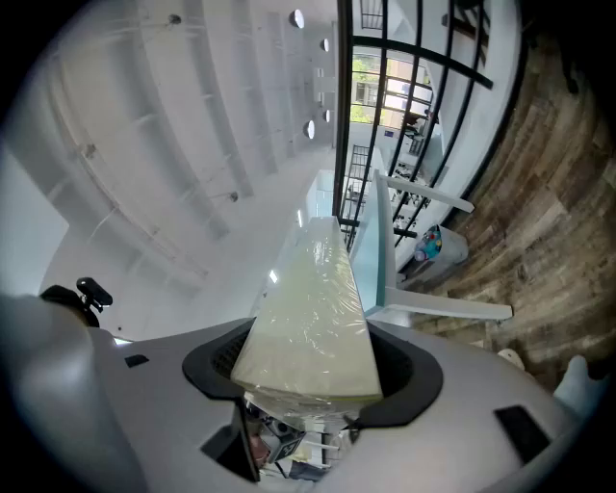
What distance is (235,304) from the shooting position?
85.06 inches

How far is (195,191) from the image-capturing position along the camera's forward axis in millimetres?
1991

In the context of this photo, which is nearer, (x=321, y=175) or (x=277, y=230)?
(x=277, y=230)

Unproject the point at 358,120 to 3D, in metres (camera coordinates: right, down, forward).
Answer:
(2.167, -5.556, 5.019)

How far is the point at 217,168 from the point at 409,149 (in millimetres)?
7473

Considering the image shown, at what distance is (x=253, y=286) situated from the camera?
234.3 cm

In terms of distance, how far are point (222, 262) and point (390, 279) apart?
114.36 inches

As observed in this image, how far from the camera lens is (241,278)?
94.94 inches

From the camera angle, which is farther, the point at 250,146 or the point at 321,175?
the point at 321,175

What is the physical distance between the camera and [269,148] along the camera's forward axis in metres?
3.584

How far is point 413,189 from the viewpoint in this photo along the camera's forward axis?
0.649 meters

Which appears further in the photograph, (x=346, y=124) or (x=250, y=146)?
(x=250, y=146)

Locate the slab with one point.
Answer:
(319,326)

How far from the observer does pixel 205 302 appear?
6.934 ft

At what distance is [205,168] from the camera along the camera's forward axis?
210.6 centimetres

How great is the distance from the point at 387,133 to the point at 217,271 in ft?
26.602

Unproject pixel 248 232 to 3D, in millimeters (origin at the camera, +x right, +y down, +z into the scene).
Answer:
(-1300, -313, 2984)

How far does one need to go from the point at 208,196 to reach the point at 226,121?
1.522m
